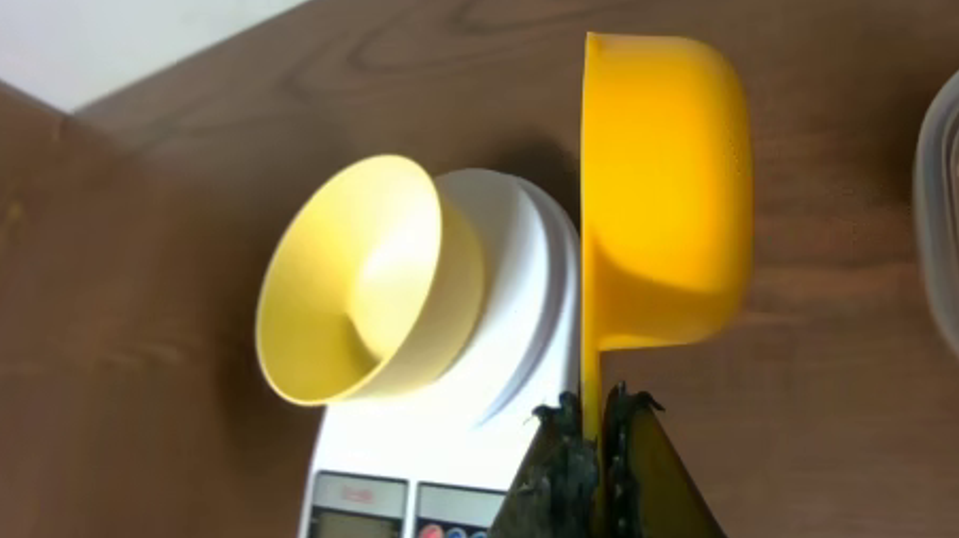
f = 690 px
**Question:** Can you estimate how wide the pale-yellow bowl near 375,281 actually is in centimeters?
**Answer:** 11.5 centimeters.

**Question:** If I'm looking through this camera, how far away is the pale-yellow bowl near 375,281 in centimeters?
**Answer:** 36.2 centimeters.

